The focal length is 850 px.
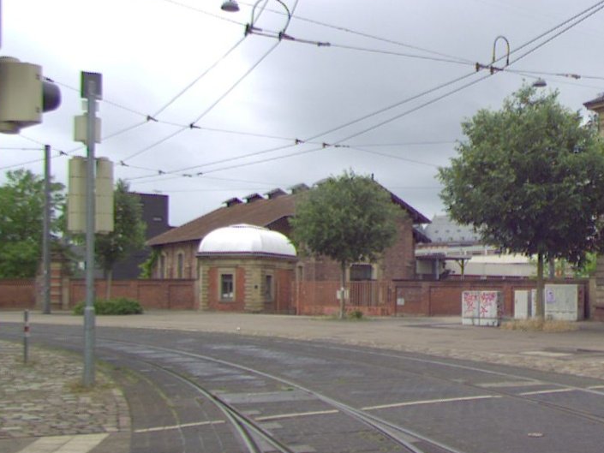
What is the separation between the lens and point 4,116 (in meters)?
5.96

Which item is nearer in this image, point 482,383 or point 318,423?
point 318,423

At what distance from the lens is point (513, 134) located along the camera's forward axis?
31.0 metres

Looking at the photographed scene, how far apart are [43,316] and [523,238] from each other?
30.4 metres

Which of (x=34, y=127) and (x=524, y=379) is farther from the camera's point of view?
(x=524, y=379)

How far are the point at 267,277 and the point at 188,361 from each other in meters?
32.1

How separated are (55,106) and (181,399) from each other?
24.1 ft

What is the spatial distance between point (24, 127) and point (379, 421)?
18.4 ft

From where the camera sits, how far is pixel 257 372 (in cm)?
1707

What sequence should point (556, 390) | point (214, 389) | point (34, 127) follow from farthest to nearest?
point (214, 389), point (556, 390), point (34, 127)

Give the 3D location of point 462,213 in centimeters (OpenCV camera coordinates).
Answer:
(595, -47, 3126)

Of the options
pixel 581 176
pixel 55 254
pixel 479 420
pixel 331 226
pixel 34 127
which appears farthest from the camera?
pixel 55 254

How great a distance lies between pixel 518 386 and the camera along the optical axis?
1353cm

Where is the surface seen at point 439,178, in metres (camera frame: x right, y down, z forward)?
(5.39, -1.80, 32.88)

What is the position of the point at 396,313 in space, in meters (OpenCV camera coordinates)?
(5.24, 4.67, 46.93)

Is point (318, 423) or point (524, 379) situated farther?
point (524, 379)

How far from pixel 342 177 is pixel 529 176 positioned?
12.4 metres

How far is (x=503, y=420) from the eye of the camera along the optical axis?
9756 millimetres

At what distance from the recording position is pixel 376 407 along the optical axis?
1122cm

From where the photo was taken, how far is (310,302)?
2021 inches

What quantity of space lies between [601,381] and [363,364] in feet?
19.4

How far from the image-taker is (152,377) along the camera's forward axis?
16385 mm

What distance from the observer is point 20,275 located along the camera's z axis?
62912 millimetres
